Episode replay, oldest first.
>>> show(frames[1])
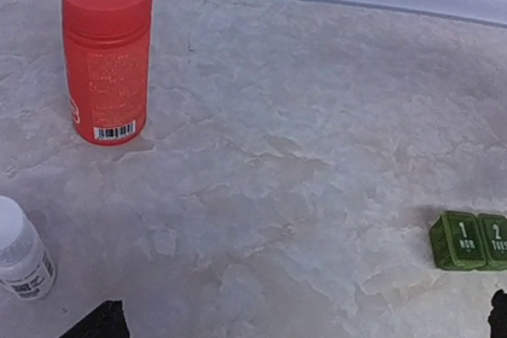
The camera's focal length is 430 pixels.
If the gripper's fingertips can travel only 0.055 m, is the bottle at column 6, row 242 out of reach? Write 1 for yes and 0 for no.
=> 1
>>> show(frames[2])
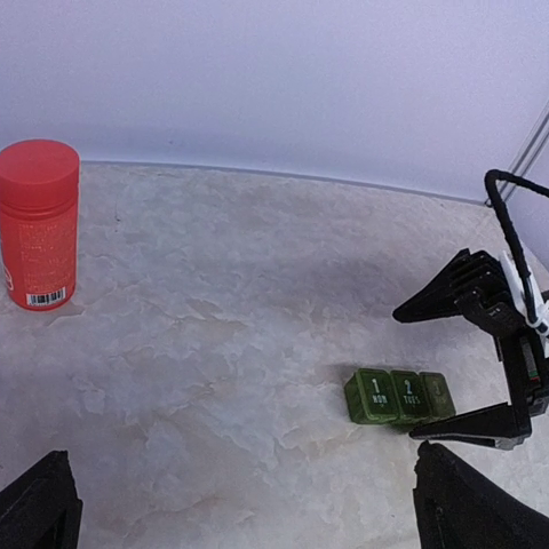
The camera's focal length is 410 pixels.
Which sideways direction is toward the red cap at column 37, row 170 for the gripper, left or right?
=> left
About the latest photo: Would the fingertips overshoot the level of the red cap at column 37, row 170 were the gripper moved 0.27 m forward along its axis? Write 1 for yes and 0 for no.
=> 1
